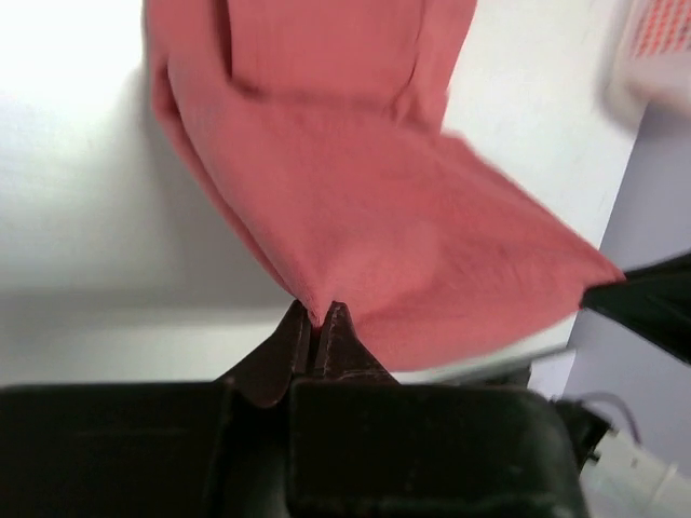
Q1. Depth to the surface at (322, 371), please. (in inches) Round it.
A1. Approx. 3 inches.

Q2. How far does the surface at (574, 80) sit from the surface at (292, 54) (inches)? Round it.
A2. Approx. 17 inches.

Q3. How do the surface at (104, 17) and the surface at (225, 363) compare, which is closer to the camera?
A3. The surface at (104, 17).

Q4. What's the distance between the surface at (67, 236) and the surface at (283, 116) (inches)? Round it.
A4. Approx. 6 inches.

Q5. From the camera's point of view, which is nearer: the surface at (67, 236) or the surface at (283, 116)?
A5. The surface at (67, 236).

